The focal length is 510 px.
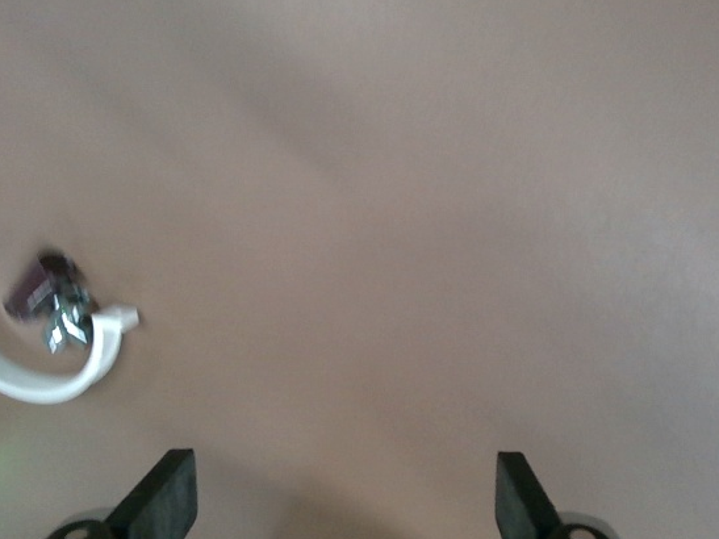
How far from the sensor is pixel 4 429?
1.621 feet

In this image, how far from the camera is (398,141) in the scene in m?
0.351

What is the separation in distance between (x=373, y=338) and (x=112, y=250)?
0.726 feet

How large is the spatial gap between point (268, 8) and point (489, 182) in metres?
0.186

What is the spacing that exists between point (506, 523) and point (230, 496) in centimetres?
40.5

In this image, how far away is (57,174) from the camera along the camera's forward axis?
40.2 centimetres

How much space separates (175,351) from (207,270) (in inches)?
3.27

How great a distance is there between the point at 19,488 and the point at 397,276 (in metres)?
0.452

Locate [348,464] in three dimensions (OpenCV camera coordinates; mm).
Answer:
(-9, 171, 440)

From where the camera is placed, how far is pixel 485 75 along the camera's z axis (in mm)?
329

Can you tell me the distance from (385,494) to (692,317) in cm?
28.6

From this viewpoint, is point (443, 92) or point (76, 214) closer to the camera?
point (443, 92)

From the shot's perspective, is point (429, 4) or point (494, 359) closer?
point (429, 4)

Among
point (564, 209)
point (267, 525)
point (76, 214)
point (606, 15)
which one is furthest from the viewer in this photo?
point (267, 525)

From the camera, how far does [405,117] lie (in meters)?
0.346

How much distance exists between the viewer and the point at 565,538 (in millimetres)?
102

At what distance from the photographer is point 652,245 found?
0.342 m

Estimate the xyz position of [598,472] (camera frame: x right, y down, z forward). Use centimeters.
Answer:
(19.6, 16.6, 40.2)

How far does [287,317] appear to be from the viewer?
0.406 metres

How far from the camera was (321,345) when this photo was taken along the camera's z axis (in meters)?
0.409

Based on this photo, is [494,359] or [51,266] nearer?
[494,359]

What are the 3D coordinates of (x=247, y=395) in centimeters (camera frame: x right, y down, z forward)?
(-9.5, 10.8, 43.5)

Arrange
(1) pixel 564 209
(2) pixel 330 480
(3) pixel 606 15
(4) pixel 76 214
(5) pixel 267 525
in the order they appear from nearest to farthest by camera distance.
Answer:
1. (3) pixel 606 15
2. (1) pixel 564 209
3. (4) pixel 76 214
4. (2) pixel 330 480
5. (5) pixel 267 525
